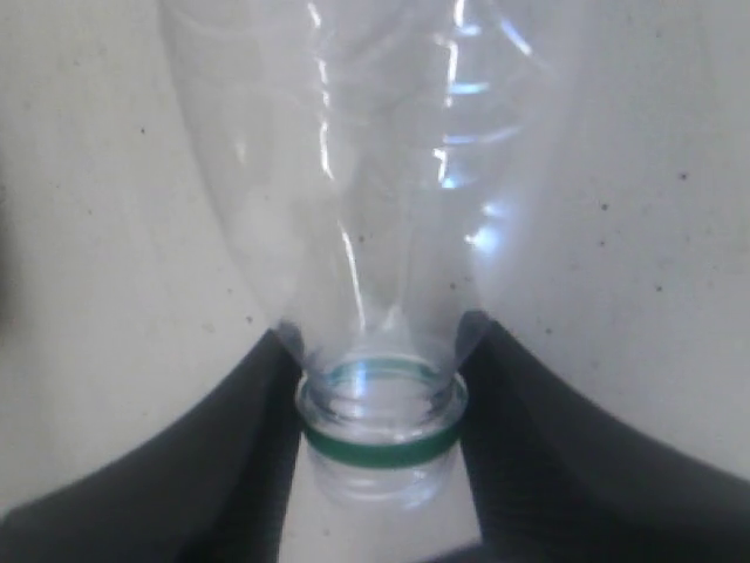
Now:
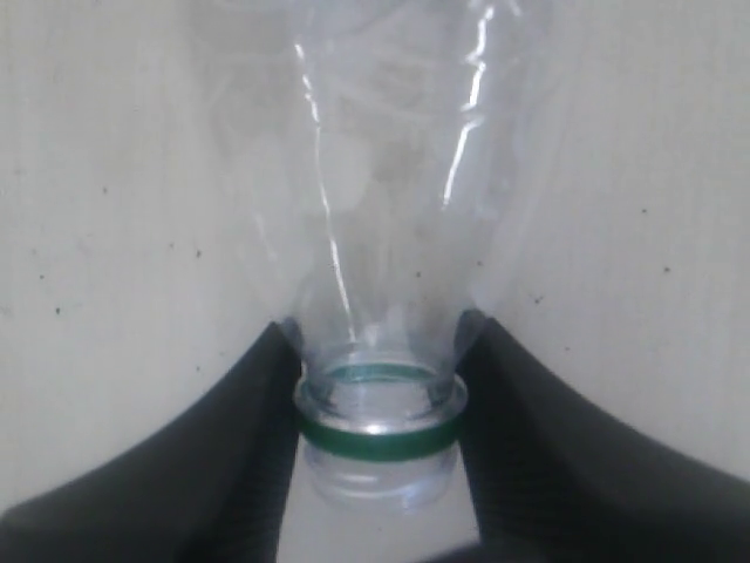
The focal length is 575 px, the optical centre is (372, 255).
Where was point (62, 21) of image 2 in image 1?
[201, 59]
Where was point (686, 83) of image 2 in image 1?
out of view
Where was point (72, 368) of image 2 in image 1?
hidden
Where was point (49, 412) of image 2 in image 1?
hidden
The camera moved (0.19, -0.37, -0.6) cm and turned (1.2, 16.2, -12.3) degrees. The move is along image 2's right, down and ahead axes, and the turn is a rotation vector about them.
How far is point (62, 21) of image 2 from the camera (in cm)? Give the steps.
In image 1: (201, 59)
Lens distortion: small
Without the rotation = (201, 59) rotated by (-1.2, -16.2, 12.3) degrees = (59, -6)
Disparity in y = -6 − 21 = -27 px
Pixels from centre = -6 − 255 = -261 px
Depth = (focal length × move down − pixels from centre × move ahead) ÷ disparity = (575 × (-0.37) − (-261) × (-0.6)) ÷ (-27) = (-212.75 − 156.6) ÷ (-27) = -369.35 ÷ (-27) = 13.7 cm
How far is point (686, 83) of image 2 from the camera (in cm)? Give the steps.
In image 1: out of view, so can't triangulate
Depth by eye ≈ 11.9 cm
